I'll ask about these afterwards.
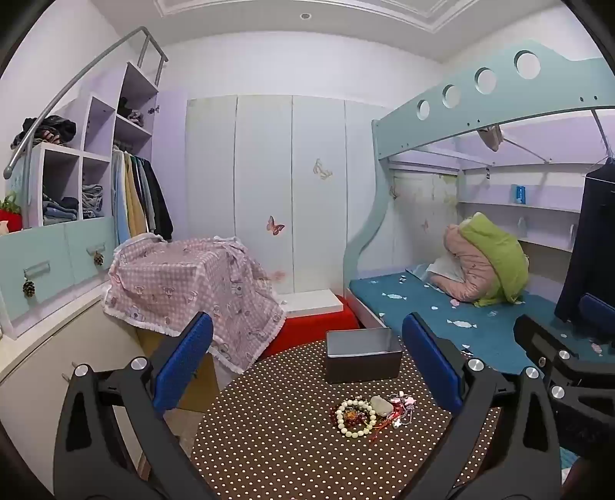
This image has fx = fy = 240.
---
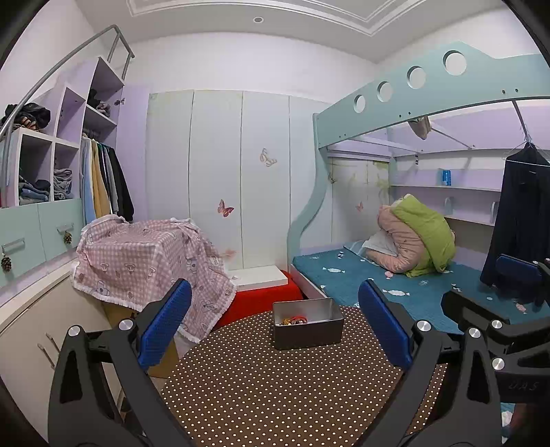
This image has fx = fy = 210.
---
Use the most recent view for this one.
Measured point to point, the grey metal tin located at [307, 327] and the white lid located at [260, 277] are 1.14 m apart.
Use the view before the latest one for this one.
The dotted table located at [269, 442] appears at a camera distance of 0.25 m.
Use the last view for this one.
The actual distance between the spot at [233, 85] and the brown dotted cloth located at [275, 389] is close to 1.84 m.
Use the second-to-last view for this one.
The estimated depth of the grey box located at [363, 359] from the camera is 0.38 m.
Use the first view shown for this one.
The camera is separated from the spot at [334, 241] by 1.69 m.
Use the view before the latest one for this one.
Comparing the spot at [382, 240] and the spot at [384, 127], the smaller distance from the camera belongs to the spot at [384, 127].
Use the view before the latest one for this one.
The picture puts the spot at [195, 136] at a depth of 1.37 m.
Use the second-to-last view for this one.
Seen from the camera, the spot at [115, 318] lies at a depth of 0.70 m.
